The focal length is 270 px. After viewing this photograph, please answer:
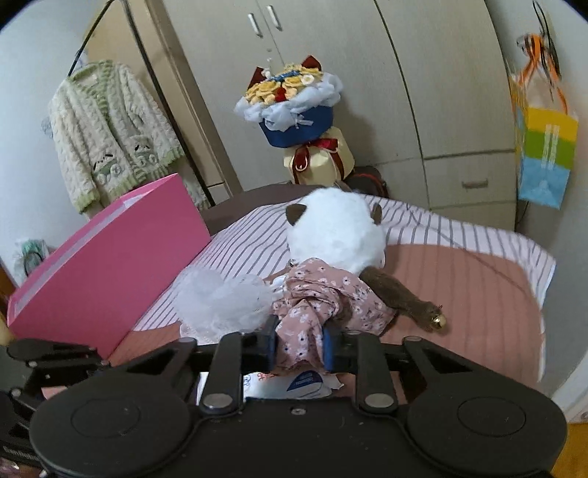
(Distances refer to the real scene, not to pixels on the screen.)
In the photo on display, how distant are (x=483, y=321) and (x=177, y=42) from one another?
4.674ft

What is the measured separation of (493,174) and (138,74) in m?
1.548

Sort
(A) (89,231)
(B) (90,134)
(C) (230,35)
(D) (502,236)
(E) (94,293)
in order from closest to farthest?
1. (D) (502,236)
2. (E) (94,293)
3. (A) (89,231)
4. (C) (230,35)
5. (B) (90,134)

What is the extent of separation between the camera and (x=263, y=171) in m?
0.987

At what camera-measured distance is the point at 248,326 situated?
0.129 metres

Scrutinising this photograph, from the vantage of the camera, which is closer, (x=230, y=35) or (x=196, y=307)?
(x=196, y=307)

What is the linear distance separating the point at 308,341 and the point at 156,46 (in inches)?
54.04

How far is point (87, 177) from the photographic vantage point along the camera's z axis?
0.777 meters

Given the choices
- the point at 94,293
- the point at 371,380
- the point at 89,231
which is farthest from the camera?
the point at 89,231

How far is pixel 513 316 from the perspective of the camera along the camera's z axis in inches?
5.32

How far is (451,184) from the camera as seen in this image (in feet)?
2.565

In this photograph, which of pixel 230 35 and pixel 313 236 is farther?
pixel 230 35

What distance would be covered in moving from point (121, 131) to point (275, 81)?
0.744m

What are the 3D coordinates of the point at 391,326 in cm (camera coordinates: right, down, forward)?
(6.1, 4.3, 16.5)

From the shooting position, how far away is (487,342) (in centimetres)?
13.0

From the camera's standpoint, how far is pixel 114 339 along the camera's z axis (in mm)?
240

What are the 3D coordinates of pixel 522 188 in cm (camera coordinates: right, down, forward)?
(42.5, -13.3, 37.5)

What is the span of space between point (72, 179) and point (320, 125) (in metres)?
0.919

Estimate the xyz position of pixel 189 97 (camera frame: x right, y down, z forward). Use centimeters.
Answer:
(-47.6, -70.7, 98.4)

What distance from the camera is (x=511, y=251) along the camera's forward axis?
18.1cm

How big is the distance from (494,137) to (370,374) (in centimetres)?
91.1

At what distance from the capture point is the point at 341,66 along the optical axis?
0.666 metres

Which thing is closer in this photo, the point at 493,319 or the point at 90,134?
the point at 493,319
